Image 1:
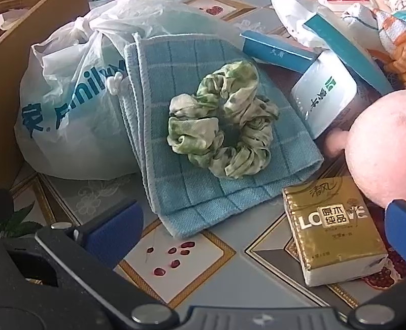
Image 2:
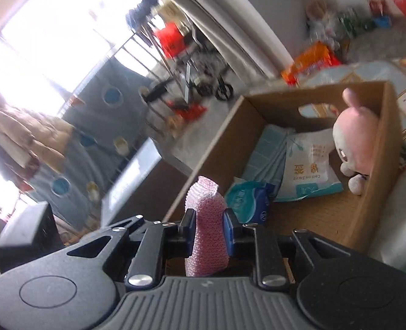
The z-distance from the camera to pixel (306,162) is 0.36 m.
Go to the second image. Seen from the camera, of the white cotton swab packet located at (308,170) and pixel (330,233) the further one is the white cotton swab packet located at (308,170).
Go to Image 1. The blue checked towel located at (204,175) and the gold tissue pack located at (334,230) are 0.11 m apart.
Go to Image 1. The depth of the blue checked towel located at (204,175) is 0.31 m.
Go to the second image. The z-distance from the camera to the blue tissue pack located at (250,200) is 0.39 m.
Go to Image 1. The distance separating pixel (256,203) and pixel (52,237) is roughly 0.22 m.
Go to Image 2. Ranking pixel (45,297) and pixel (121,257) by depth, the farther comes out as pixel (121,257).
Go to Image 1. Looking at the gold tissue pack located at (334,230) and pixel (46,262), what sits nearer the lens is pixel (46,262).
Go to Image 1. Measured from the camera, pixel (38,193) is 0.33 m away.
